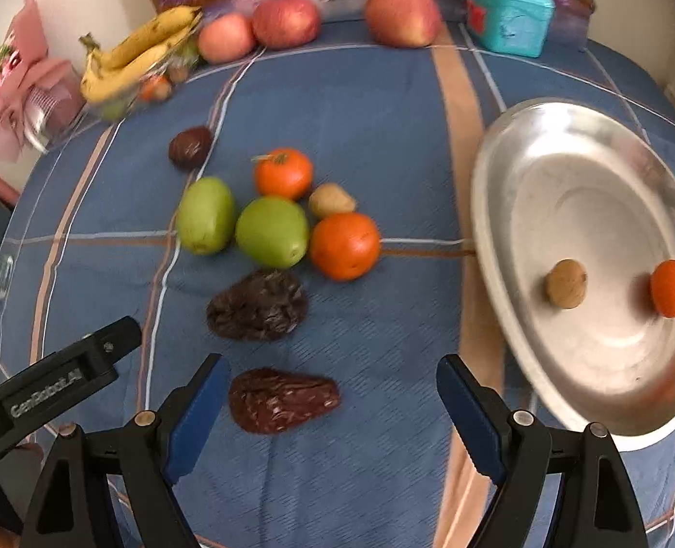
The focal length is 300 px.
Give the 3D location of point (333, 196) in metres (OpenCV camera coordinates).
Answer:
(-0.002, -0.042, 0.156)

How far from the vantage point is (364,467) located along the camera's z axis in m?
0.124

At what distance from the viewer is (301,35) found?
0.234 m

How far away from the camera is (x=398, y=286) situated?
15.2 centimetres

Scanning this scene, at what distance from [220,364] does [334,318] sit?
0.069m

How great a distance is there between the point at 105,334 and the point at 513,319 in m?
0.189

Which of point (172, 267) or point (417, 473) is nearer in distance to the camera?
point (417, 473)

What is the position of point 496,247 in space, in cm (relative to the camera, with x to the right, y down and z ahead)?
(7.4, -1.3, 12.5)

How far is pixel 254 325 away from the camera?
0.451ft

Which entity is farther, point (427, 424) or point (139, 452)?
point (427, 424)

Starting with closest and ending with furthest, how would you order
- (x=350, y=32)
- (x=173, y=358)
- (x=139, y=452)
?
(x=139, y=452)
(x=173, y=358)
(x=350, y=32)

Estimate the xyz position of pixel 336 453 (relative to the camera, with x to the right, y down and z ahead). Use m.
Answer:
(0.000, 0.090, 0.129)

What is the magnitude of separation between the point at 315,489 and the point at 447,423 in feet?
0.247

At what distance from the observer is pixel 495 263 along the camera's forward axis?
4.60 inches

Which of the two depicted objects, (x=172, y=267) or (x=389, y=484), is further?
(x=172, y=267)

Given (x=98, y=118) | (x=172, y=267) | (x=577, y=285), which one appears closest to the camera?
(x=577, y=285)

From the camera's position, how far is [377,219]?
16.6 cm

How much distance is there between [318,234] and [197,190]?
8.5 cm

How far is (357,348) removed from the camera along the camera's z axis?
5.74 inches

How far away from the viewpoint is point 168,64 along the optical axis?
228mm

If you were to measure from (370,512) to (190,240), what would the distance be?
0.180 m

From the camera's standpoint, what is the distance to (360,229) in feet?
0.450

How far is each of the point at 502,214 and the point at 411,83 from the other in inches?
5.13
